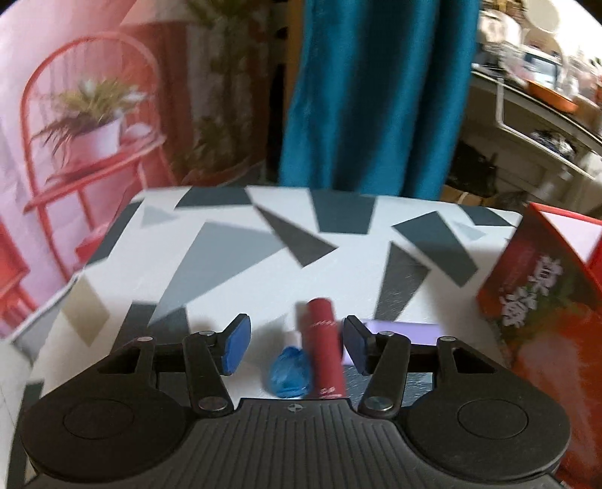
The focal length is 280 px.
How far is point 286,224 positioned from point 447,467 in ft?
1.016

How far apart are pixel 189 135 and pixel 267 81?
409 millimetres

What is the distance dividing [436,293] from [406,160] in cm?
23.2

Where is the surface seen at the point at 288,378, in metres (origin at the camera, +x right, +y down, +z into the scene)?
(-0.005, 0.085, 0.179)

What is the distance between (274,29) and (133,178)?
30.37 inches

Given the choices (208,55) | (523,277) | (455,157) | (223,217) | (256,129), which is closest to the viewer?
(523,277)

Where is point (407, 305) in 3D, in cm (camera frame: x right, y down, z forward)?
(10.6, 4.9, 25.0)

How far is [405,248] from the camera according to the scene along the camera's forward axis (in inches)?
12.39

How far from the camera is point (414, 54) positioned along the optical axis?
263 millimetres

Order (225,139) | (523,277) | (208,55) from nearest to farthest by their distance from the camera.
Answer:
(523,277)
(208,55)
(225,139)

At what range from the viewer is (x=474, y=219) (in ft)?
1.271

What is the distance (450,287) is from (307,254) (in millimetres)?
161

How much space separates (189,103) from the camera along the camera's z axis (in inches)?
28.03

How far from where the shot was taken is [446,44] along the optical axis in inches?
11.24

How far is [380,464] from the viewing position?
40mm

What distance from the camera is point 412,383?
18.7 centimetres

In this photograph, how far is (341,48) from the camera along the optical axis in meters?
0.272

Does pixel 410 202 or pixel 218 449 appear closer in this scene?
pixel 218 449

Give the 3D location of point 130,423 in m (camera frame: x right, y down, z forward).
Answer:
(-0.037, 0.038, 0.047)

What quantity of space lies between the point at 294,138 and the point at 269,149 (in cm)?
81.7

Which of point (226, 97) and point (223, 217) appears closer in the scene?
point (223, 217)

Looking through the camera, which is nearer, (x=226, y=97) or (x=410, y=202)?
(x=410, y=202)

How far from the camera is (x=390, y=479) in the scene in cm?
3.6
